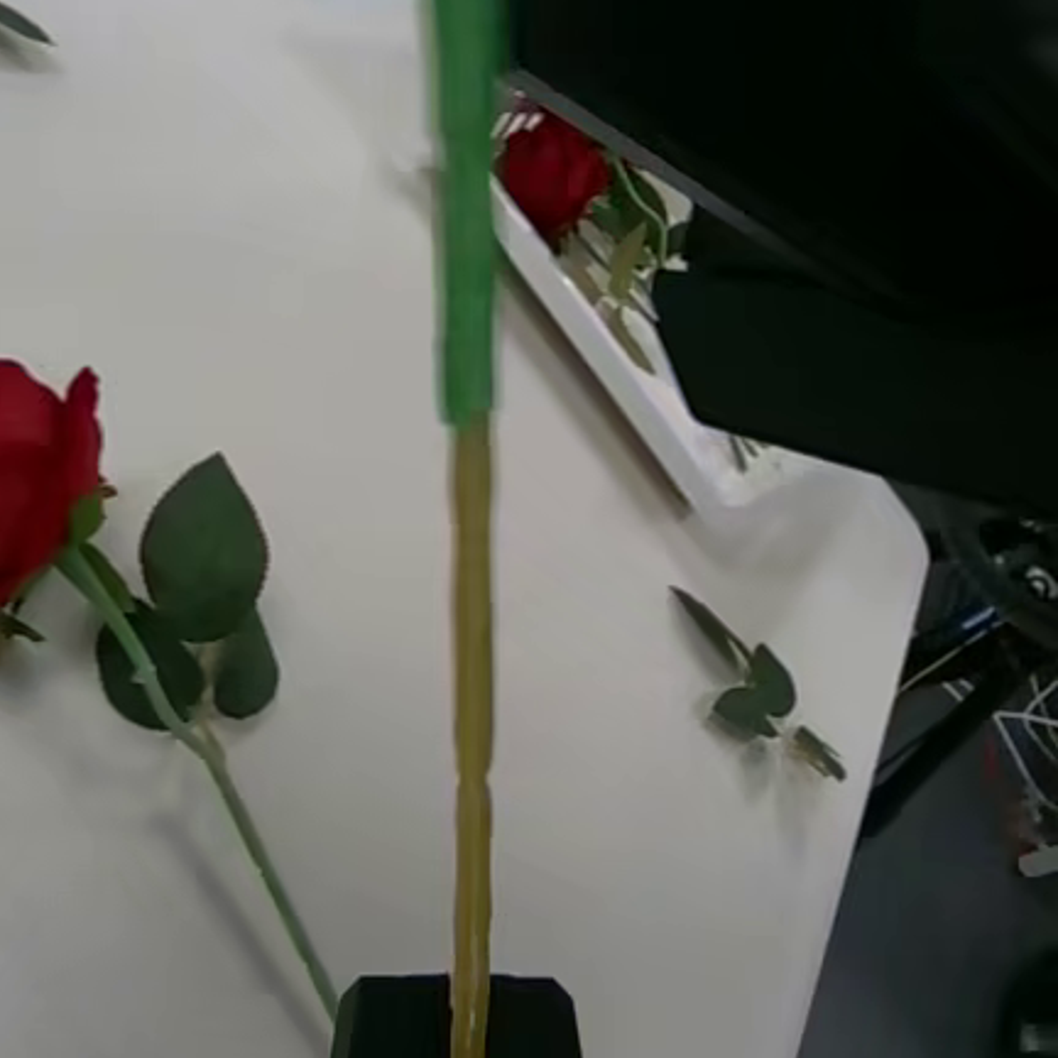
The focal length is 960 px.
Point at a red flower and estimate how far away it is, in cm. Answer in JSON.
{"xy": [554, 172], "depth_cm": 62.8}
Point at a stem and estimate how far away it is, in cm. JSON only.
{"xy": [202, 745], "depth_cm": 31.4}
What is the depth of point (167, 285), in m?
0.447
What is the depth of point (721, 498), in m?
0.616
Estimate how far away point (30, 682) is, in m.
0.313
